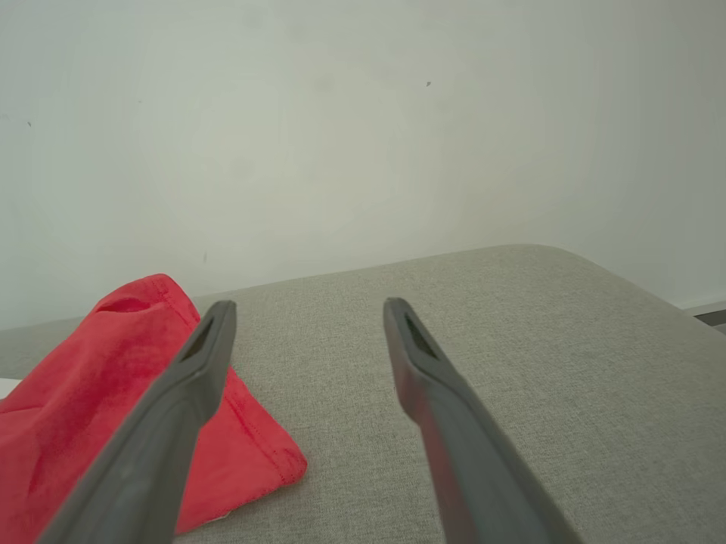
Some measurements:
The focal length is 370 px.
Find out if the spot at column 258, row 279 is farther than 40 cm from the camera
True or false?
true
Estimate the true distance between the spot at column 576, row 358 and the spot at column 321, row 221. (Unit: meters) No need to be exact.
roughly 0.42 m
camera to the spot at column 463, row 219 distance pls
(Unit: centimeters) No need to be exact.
About 64 cm.
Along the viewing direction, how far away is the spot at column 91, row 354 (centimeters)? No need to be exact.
Maybe 22 cm.
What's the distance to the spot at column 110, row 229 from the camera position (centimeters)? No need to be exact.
55 cm from the camera.
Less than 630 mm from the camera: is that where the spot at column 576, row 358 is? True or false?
true
